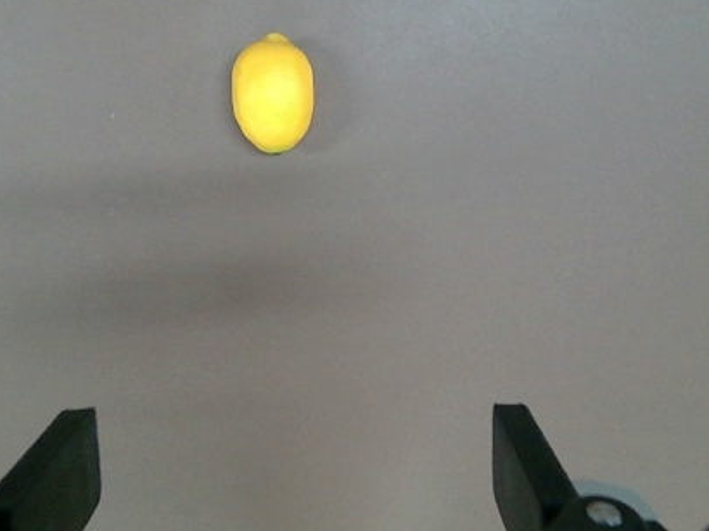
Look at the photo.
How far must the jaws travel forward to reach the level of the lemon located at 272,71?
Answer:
34.0cm
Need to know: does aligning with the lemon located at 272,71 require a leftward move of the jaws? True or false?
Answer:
true
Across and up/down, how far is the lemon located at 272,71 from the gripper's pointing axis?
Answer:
left: 3.5cm, up: 9.6cm
